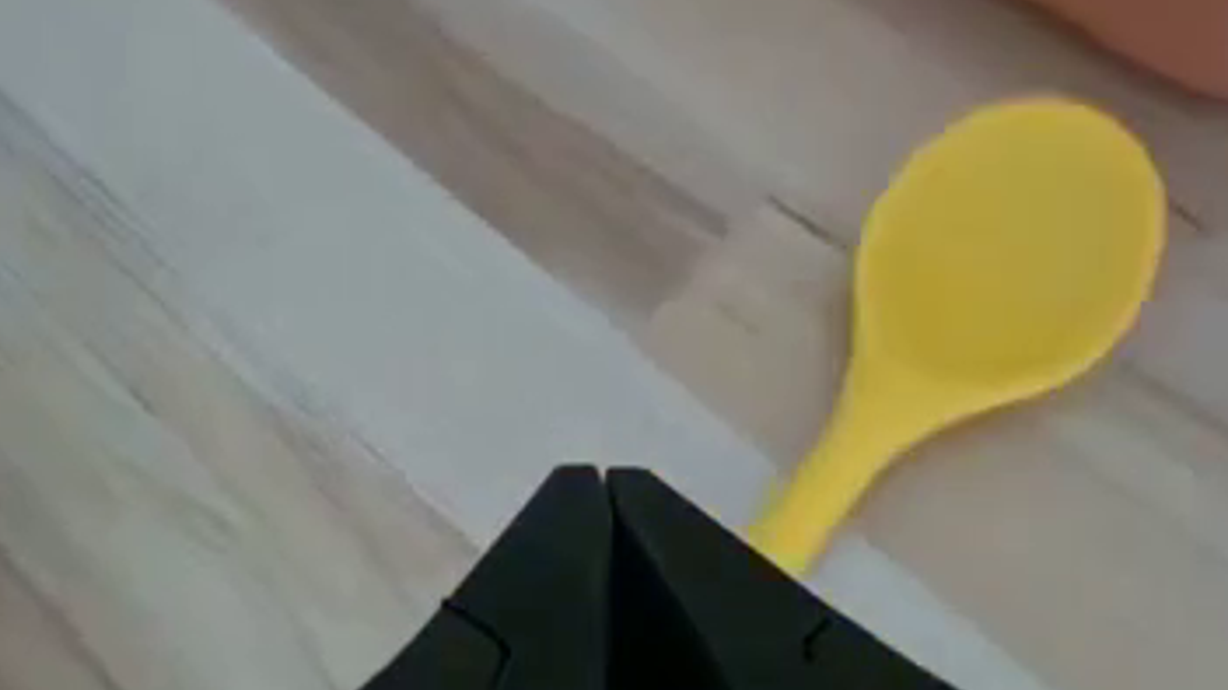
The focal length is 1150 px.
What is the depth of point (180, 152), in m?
0.221
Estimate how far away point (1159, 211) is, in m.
0.186
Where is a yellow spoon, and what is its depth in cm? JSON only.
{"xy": [1012, 229], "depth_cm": 19.0}
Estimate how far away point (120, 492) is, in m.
0.191
